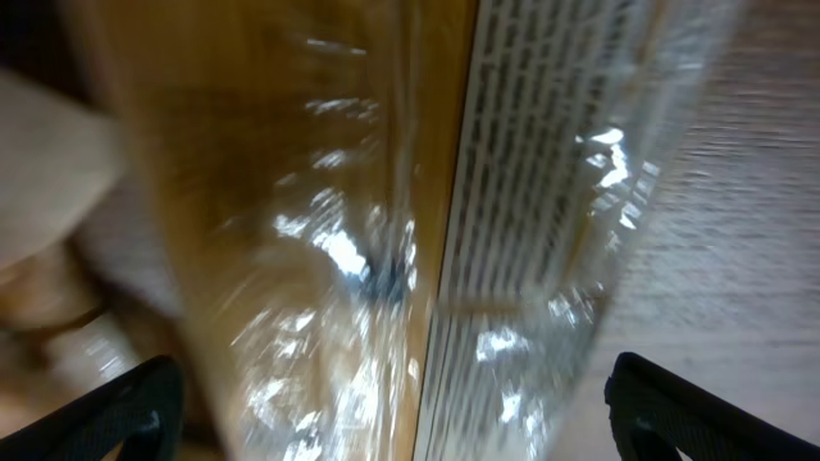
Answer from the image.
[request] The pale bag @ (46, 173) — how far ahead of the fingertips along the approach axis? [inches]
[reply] 0.5
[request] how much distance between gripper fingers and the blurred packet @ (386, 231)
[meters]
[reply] 0.034
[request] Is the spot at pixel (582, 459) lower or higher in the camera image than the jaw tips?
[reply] lower
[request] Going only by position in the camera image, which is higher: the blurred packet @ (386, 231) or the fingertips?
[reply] the blurred packet @ (386, 231)
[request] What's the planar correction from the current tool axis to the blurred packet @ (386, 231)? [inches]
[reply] 0.2 left, 1.2 up
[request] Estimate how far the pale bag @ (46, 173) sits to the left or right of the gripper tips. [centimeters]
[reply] 7.6 left
